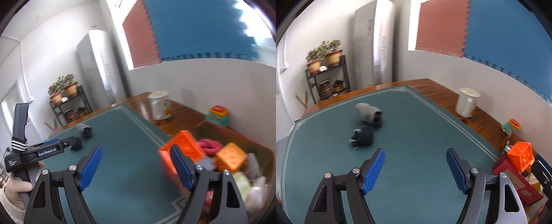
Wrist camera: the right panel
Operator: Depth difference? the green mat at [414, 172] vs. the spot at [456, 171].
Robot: Approx. 14.4 cm.
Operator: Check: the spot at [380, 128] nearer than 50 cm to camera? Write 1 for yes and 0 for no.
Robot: 1
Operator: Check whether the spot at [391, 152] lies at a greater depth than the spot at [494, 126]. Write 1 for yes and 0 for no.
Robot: 0
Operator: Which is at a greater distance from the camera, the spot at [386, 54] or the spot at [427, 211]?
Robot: The spot at [386, 54].
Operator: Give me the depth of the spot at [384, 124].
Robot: Approx. 34.9 cm.
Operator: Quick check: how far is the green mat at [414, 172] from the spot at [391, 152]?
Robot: Approx. 8.0 cm.
